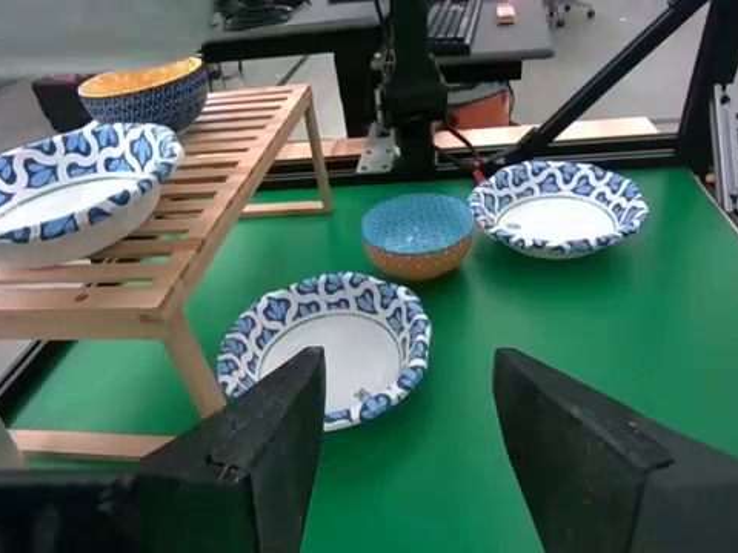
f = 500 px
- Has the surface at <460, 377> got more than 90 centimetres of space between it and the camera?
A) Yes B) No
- B)
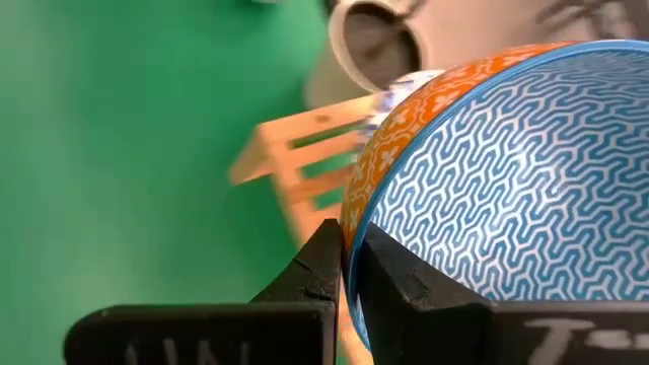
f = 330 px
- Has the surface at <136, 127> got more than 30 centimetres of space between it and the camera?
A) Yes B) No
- A)
